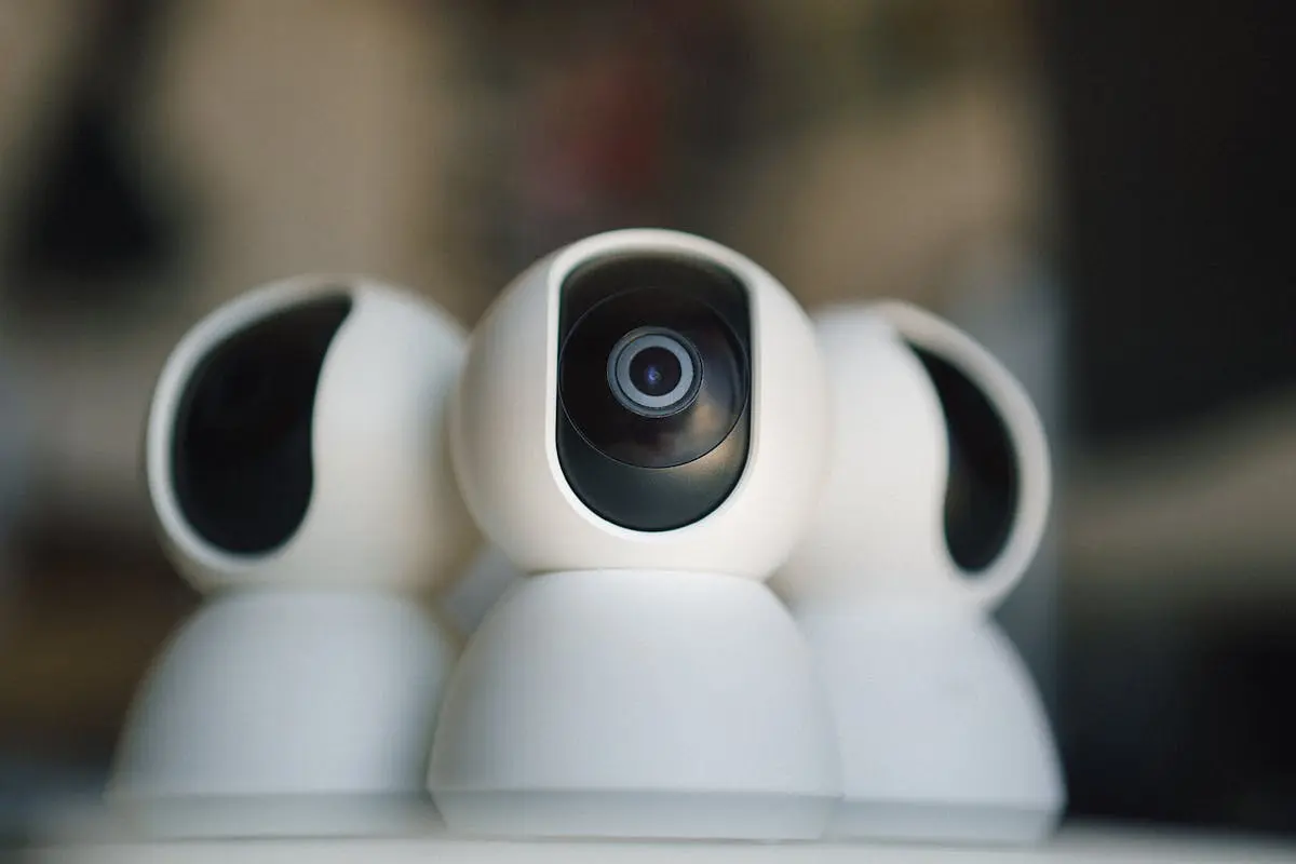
Prompt: How wide must the gripper open to fit around the lens glass at pixel column 652, row 377?
A) 36 mm
B) 129 mm
C) 55 mm
D) 85 mm
Response: A)

Prompt: How wide must the gripper open to fit around the lens ring?
A) 30 mm
B) 18 mm
C) 51 mm
Response: B)

Prompt: How wide must the gripper open to fit around the camera dome at pixel column 643, row 410?
A) 73 mm
B) 30 mm
C) 46 mm
Response: A)

Prompt: Estimate depth: the camera dome at pixel column 643, row 410.
A) 383 mm
B) 752 mm
C) 2899 mm
D) 1477 mm
Response: A)

Prompt: How much distance separates the camera from the white camera base at pixel column 636, row 714?
A) 764 mm
B) 533 mm
C) 372 mm
Response: C)

Prompt: How long do you think the white security camera at pixel column 642, row 551 is?
A) 116 mm
B) 47 mm
C) 74 mm
D) 182 mm
Response: A)

Prompt: Depth estimate for the lens glass at pixel column 652, row 377, please.
A) 613 mm
B) 385 mm
C) 152 mm
D) 242 mm
Response: B)

Prompt: how long is the thing, the white camera base at pixel column 636, row 714
A) 210 mm
B) 148 mm
C) 73 mm
D) 104 mm
Response: C)

